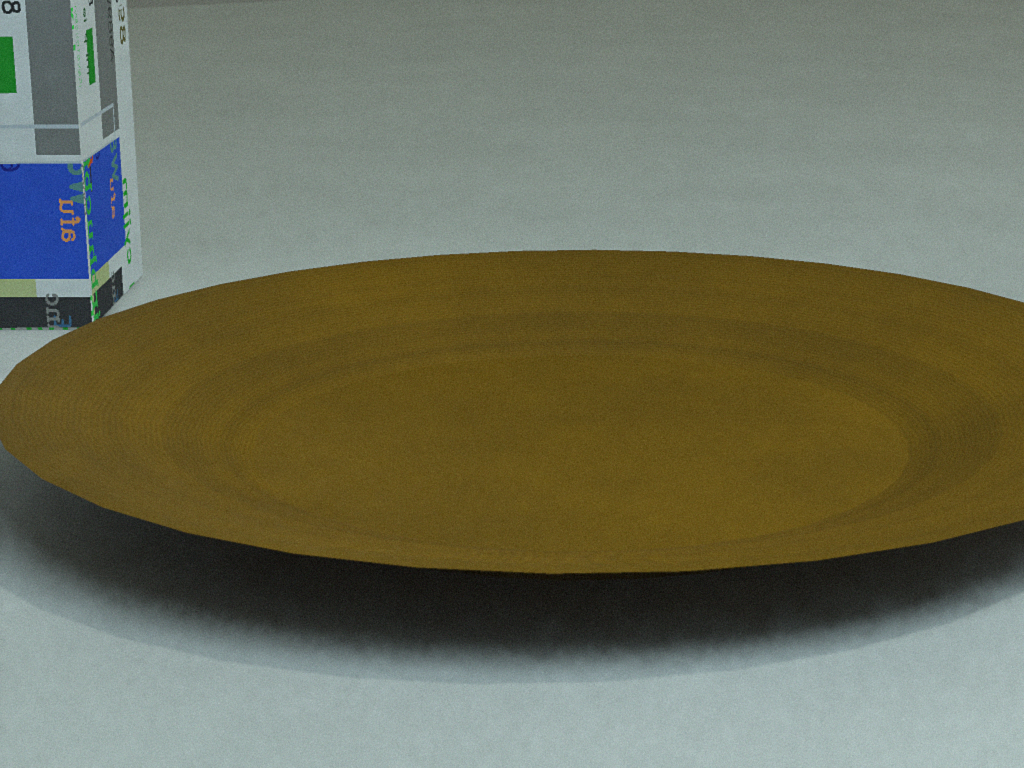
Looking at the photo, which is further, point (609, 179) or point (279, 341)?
point (609, 179)

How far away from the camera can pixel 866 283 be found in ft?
1.557

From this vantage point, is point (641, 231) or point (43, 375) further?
point (641, 231)

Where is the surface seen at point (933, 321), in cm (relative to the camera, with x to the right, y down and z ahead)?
(9.3, -1.4, 45.0)

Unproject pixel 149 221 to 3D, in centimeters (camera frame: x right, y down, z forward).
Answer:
(-11.4, -5.1, 64.5)

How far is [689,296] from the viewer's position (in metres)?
0.483

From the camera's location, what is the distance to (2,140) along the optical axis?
0.497 metres

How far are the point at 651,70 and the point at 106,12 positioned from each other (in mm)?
513

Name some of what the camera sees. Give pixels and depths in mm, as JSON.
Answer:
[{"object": "plate", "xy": [543, 412], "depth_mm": 421}]

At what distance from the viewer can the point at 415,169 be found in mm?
733

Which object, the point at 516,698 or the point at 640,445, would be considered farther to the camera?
the point at 640,445

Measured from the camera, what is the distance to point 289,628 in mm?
322

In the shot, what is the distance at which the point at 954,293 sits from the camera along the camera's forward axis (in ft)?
1.510

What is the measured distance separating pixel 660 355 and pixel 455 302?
2.06 inches

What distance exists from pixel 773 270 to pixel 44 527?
19.7 cm

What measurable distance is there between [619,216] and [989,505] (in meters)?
0.328

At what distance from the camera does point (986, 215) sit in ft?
2.099

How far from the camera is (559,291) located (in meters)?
0.488
